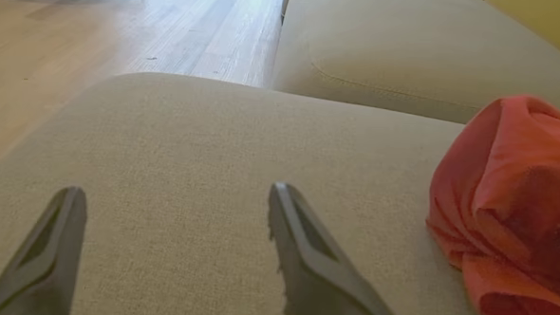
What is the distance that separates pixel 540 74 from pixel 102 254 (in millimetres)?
780

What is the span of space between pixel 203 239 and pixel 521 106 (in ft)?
0.610

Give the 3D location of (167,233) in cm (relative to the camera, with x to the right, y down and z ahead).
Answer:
(-6.9, 4.8, 28.2)

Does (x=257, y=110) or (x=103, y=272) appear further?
(x=257, y=110)

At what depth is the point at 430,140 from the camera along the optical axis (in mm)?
463

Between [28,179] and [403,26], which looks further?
[403,26]

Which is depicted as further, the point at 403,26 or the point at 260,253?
the point at 403,26

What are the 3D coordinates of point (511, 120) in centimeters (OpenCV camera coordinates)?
(11.4, -2.0, 26.4)

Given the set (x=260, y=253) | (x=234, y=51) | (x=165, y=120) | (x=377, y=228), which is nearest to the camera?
(x=260, y=253)

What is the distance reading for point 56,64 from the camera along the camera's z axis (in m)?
1.262

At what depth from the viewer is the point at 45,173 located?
0.318m

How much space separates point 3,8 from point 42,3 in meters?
0.170

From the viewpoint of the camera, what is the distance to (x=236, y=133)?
40.6 cm

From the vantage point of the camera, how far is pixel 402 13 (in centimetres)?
103.2

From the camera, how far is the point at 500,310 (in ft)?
0.886

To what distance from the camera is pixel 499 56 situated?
86.7 centimetres

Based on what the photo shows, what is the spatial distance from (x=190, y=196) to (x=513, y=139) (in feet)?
0.615

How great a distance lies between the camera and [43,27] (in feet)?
4.827

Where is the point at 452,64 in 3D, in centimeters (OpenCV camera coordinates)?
(25.8, -14.5, 78.0)

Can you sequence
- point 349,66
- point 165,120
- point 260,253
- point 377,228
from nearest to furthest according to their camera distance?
point 260,253
point 377,228
point 165,120
point 349,66

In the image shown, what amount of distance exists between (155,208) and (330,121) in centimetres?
21.6

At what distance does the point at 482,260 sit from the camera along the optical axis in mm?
286

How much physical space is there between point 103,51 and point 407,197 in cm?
128.4
